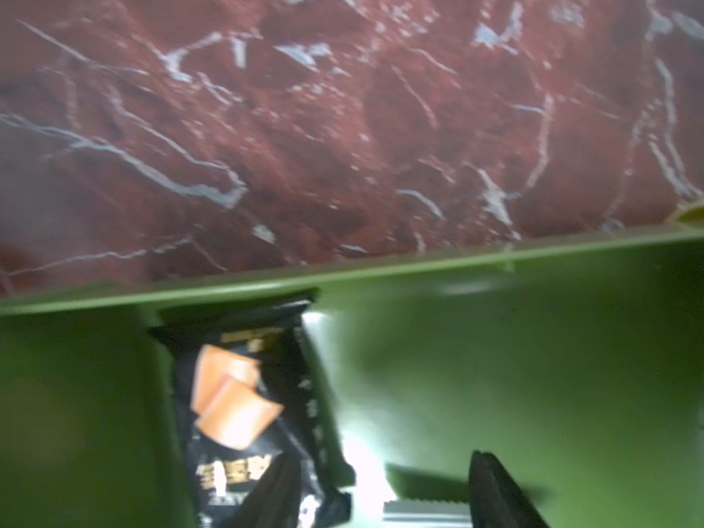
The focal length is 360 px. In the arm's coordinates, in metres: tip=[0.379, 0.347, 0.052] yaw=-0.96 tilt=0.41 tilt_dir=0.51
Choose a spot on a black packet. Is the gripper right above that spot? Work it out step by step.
Black packet: at (258, 331)
Spot straight below the gripper: (382, 414)
Error right in the image ≈ -0.038 m
Error up in the image ≈ 0.031 m
Image right, in the arm's axes = (cos(yaw), sin(yaw)) = (cos(-0.96), sin(-0.96)) = (0.574, -0.819)
Image up, in the arm's axes = (-sin(yaw), cos(yaw)) = (0.819, 0.574)
Move = error right · image right + error up · image up = -0.038 · (0.574, -0.819) + 0.031 · (0.819, 0.574) = (0.004, 0.049) m
Goal = tip + move = (0.379, 0.347) + (0.004, 0.049) = (0.383, 0.396) m
Distance to move = √(0.004² + 0.049²) = 0.049 m
Lined up (within 0.02 m)? 0.049 ≥ 0.02, so no
